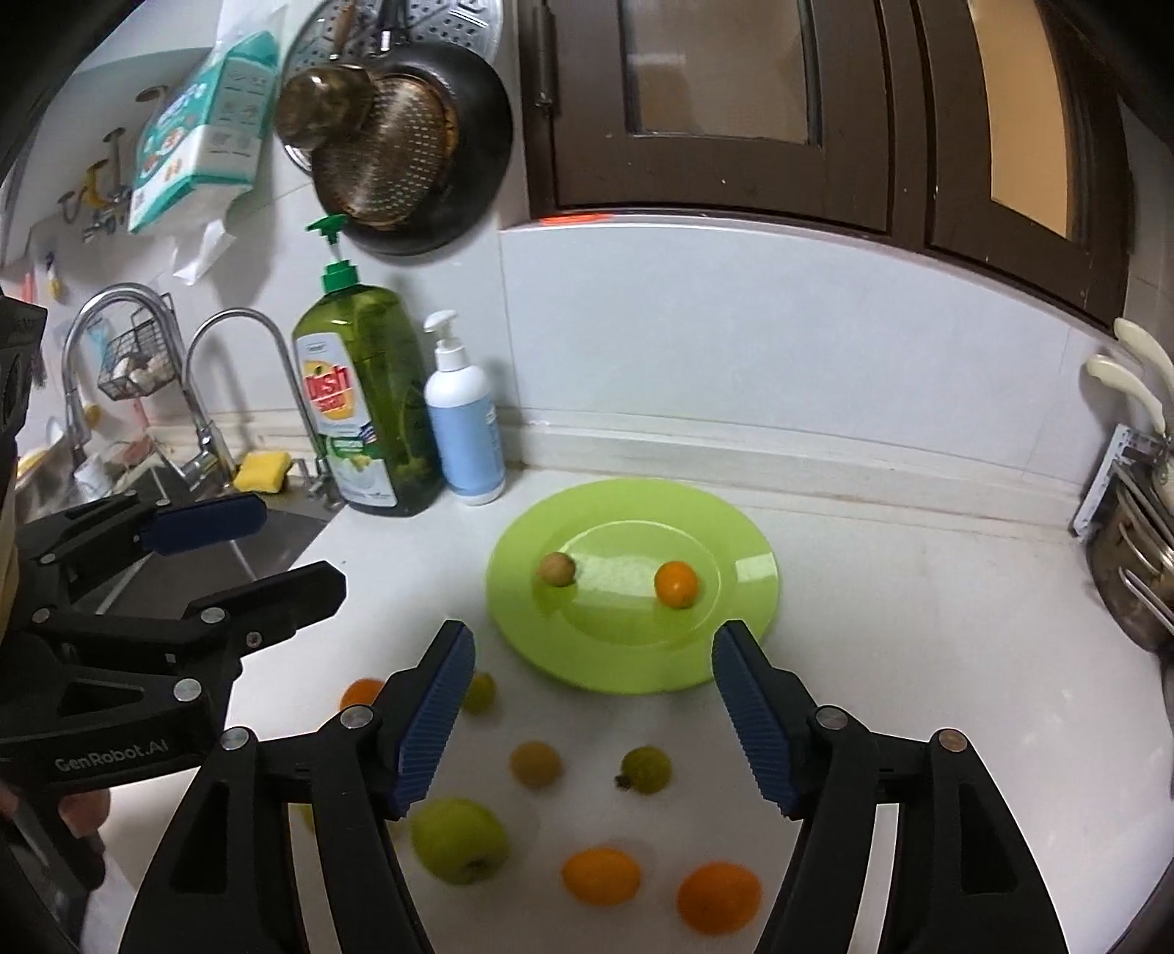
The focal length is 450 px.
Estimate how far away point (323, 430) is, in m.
0.371
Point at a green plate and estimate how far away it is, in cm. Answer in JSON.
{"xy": [601, 634], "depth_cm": 30.3}
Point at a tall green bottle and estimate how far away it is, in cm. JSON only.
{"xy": [356, 349], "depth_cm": 31.9}
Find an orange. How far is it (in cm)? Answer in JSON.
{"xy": [601, 875], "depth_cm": 15.9}
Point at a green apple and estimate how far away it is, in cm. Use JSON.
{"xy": [458, 839], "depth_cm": 15.9}
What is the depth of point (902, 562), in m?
0.340
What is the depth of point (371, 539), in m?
0.403
